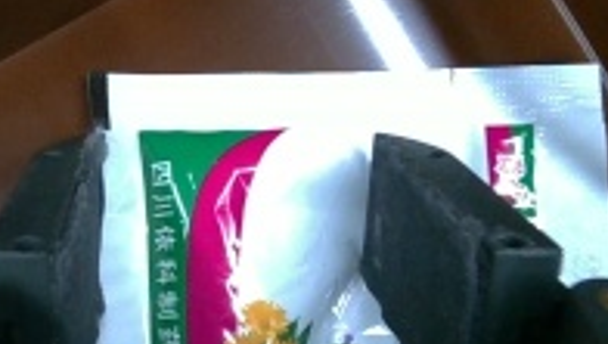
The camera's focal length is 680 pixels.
Q: Range to the white packet at pixel column 330, row 280?
A: 10.1 cm.
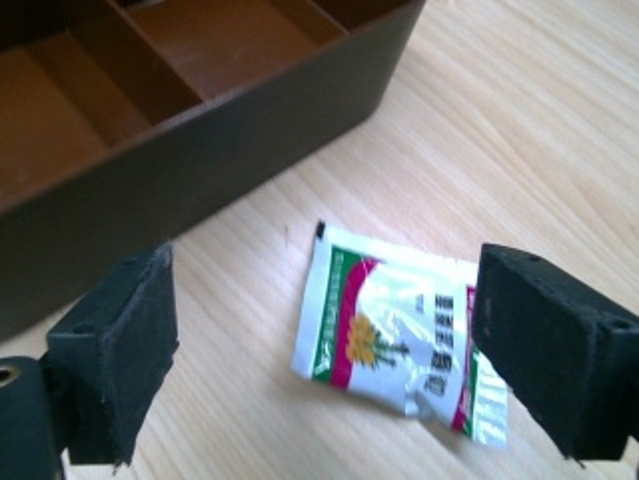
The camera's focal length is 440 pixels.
Q: Range to point column 550, row 145?
A: 24.1 cm.
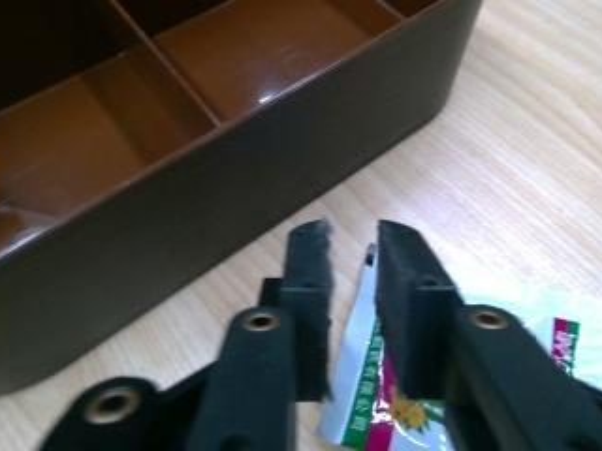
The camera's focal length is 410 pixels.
Q: Range to the printed sachet at pixel column 591, row 342?
A: 13.5 cm.
